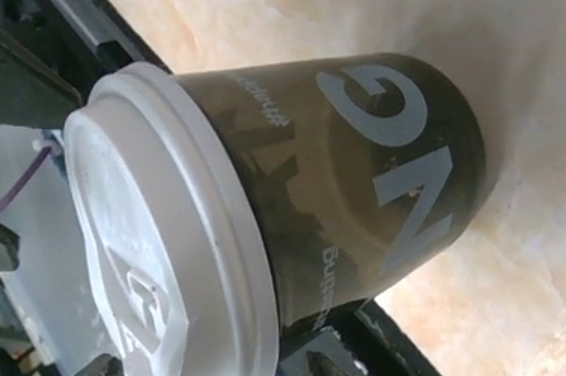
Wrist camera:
Query: Does a 100 millimeters opening suffice to grasp the cup at [274, 181] across its width? True or false?
Result: true
Query: Need to know how long the cup at [274, 181] is before moving on.
Result: 110 millimeters
Query: What's the z-distance of the white sip lid at [178, 260] from the camera?
Result: 135 millimeters
Query: The cup at [274, 181] — depth?
Result: 137 millimeters
